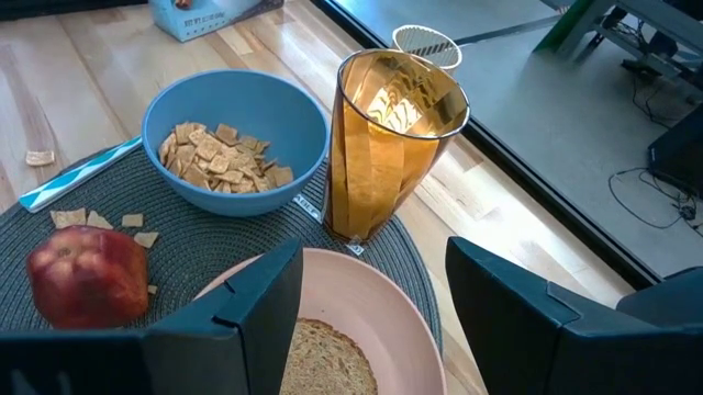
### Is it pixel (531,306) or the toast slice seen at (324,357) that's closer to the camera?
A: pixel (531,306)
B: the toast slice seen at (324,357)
A

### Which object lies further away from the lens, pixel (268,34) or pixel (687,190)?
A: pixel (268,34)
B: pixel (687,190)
B

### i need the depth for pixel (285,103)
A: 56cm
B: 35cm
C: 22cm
B

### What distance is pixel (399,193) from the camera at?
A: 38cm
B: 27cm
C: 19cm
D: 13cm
B

